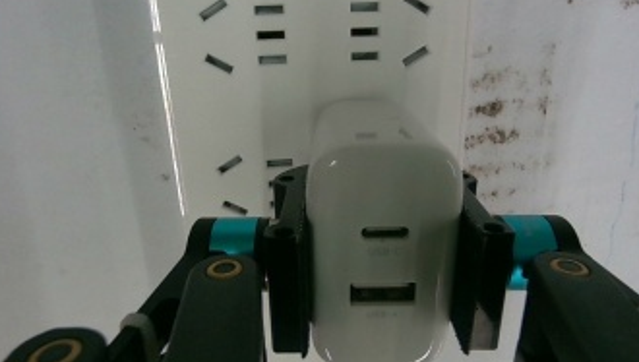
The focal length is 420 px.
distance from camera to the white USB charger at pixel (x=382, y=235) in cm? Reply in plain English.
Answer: The range from the camera to the white USB charger at pixel (x=382, y=235) is 8.1 centimeters.
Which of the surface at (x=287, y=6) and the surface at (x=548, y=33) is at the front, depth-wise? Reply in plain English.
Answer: From the camera's viewpoint, the closer of the surface at (x=287, y=6) and the surface at (x=548, y=33) is the surface at (x=287, y=6).
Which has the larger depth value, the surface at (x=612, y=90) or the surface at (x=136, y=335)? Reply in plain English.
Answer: Depth comparison of the surface at (x=612, y=90) and the surface at (x=136, y=335): the farther is the surface at (x=612, y=90).
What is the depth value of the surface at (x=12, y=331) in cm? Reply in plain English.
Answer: The surface at (x=12, y=331) sits 16.9 centimeters from the camera.
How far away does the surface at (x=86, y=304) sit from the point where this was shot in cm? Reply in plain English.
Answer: The z-distance from the camera to the surface at (x=86, y=304) is 16.7 centimeters.
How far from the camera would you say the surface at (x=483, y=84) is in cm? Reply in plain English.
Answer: Along the camera's viewing axis, the surface at (x=483, y=84) is 15.0 centimeters out.
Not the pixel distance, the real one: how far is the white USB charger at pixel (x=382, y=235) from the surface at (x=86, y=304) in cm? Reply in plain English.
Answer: The distance from the white USB charger at pixel (x=382, y=235) to the surface at (x=86, y=304) is 14.0 centimeters.
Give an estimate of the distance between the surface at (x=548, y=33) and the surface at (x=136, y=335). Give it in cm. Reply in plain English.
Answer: Going straight from the surface at (x=548, y=33) to the surface at (x=136, y=335) covers 15.5 centimeters.
